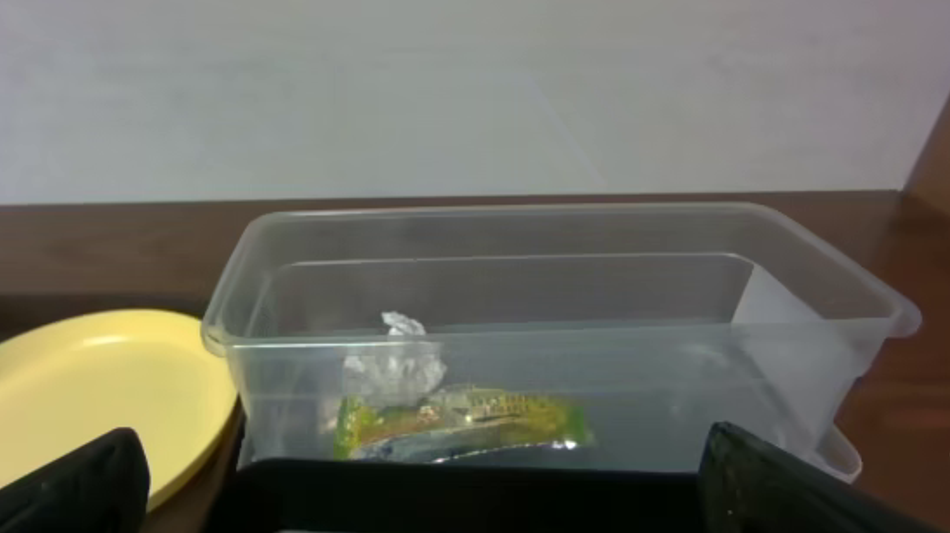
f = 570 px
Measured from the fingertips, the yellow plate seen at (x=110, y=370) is 339 millimeters away.
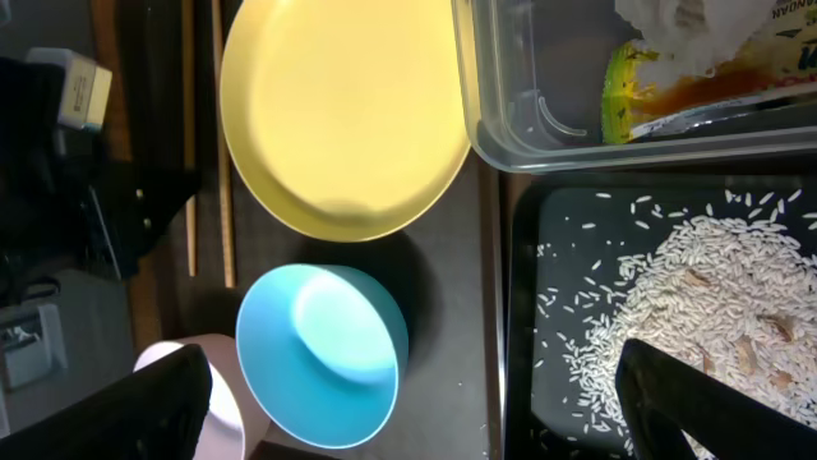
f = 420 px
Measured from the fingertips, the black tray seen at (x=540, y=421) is 200 millimeters away.
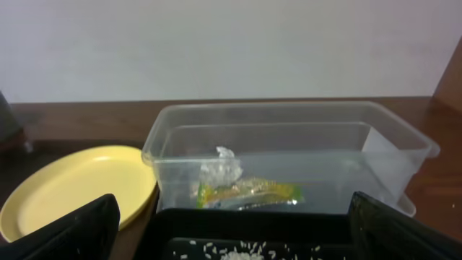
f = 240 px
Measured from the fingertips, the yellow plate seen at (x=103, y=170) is 341 millimeters away.
